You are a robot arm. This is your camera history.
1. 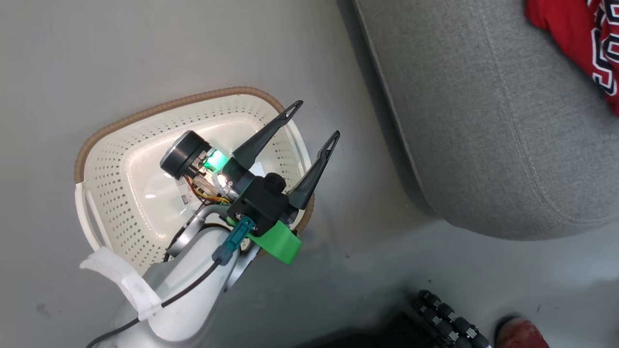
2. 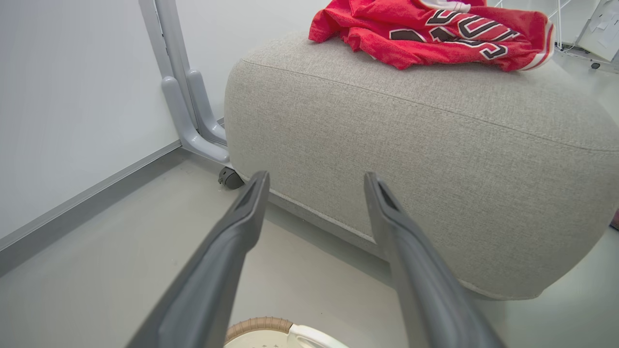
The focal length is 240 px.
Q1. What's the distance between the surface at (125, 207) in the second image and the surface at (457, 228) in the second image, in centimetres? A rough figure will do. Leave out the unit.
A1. 63

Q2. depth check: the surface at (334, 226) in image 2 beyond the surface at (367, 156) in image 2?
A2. Yes.

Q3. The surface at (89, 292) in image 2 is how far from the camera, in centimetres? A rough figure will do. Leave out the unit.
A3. 37

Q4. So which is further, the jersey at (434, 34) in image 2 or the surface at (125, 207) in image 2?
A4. surface at (125, 207) in image 2

